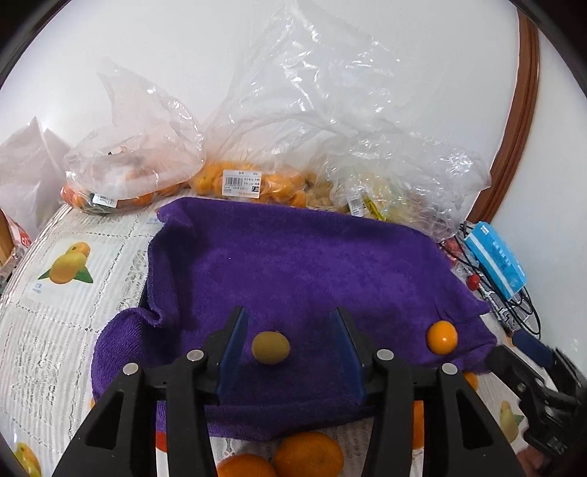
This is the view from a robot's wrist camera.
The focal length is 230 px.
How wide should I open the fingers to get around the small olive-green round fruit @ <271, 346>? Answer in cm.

2.6 cm.

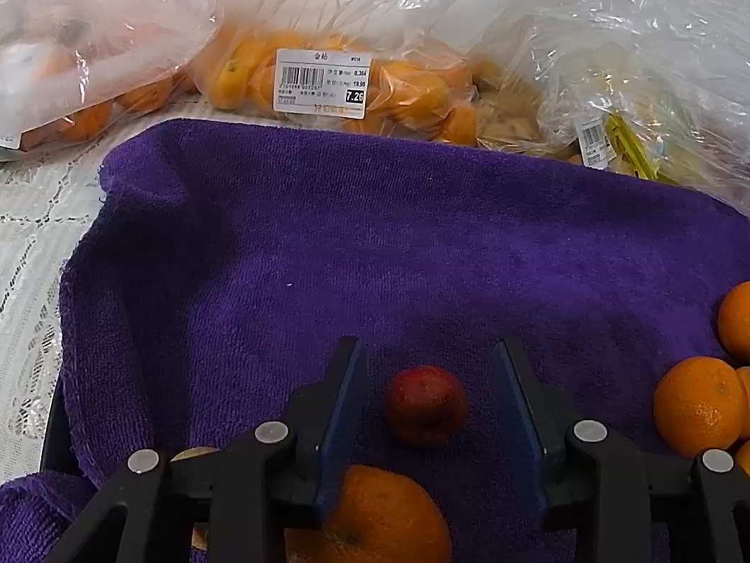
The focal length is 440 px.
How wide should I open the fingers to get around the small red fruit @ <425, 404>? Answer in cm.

2.4 cm.

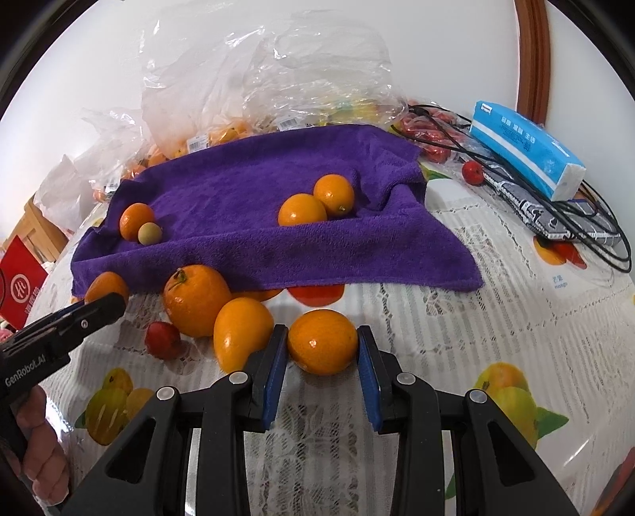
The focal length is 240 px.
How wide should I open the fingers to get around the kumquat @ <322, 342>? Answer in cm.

3.2 cm.

